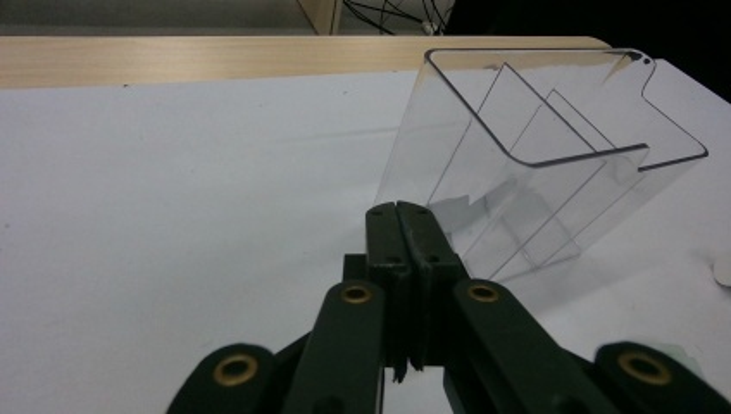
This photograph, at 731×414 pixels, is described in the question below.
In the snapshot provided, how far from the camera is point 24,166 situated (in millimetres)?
188

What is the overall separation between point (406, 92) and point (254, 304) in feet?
0.70

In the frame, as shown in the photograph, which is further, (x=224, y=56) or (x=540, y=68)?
(x=224, y=56)

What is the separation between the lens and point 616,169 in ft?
0.45

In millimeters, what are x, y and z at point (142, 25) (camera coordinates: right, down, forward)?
(-891, -727, 1480)

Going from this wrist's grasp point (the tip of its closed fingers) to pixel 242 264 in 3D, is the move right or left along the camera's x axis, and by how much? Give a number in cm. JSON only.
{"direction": "left", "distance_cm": 6.9}

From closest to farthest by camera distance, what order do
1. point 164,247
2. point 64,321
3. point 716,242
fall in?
point 64,321, point 164,247, point 716,242

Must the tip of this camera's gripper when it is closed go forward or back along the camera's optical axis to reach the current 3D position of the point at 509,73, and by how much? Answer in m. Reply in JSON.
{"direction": "forward", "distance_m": 0.039}

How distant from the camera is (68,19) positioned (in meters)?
1.39

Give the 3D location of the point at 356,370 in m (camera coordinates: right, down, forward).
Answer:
(-0.001, 0.023, 0.052)

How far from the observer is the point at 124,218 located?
0.597 ft

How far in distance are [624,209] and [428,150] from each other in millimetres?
112

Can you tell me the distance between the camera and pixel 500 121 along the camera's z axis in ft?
0.52

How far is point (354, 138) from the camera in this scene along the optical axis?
0.841 feet

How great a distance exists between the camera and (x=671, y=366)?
0.180 feet

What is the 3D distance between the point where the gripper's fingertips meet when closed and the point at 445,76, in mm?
62

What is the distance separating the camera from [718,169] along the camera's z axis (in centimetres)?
33.1

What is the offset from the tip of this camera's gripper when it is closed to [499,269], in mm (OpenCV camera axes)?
(58, 24, 76)

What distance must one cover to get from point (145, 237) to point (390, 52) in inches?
11.89

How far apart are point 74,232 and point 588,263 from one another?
280 millimetres

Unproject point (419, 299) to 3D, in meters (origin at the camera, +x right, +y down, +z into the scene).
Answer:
(0.011, 0.019, 0.076)

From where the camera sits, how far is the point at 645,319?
211 millimetres

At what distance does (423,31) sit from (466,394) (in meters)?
1.93

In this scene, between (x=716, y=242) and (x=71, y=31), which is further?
(x=71, y=31)

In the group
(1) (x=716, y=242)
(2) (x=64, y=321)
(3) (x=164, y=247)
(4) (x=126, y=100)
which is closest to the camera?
(2) (x=64, y=321)

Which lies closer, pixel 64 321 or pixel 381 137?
pixel 64 321
